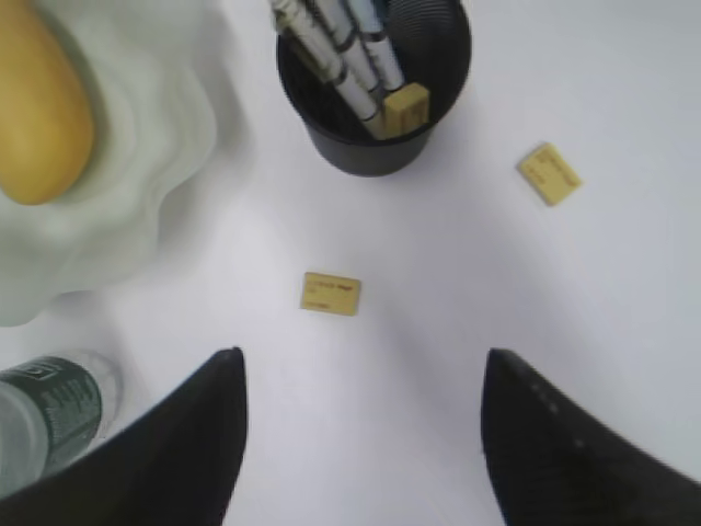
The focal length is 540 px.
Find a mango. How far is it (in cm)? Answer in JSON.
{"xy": [47, 123], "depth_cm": 27.8}
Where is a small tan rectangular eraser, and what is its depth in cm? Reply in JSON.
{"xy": [332, 295], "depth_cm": 31.2}
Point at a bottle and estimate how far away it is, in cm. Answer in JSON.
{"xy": [59, 399], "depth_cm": 25.5}
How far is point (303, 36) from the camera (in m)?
0.23
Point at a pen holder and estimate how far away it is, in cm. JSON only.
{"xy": [427, 30], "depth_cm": 25.7}
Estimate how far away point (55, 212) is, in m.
0.32
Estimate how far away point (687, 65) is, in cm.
31.9
